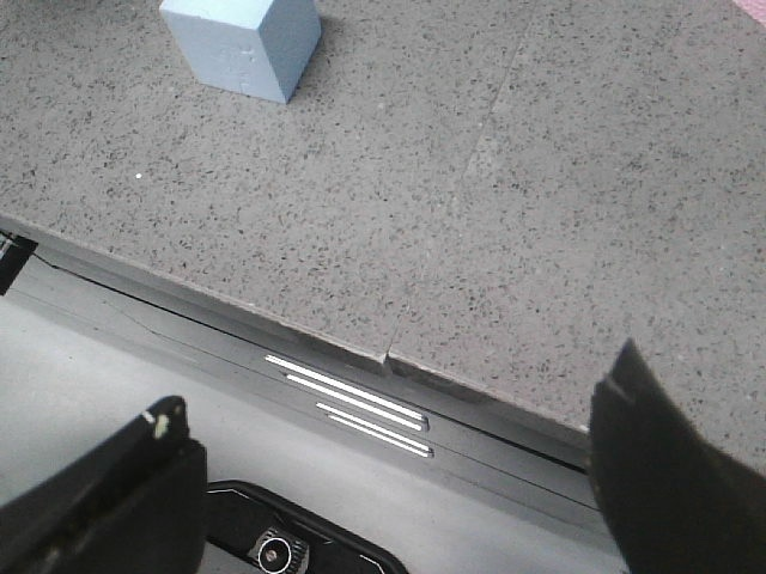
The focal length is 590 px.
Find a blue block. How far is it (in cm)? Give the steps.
Pixel: (245, 47)
Edge pixels: (181, 51), (312, 51)
Size in the image = 312 - 181 = 131 px
Real size ~ 7.6 cm
Depth = focal length * real size / size in the image = 590 * 7.6 / 131 = 34.2 cm
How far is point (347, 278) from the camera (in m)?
0.308
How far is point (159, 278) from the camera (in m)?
0.321
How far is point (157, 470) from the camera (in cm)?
9.8
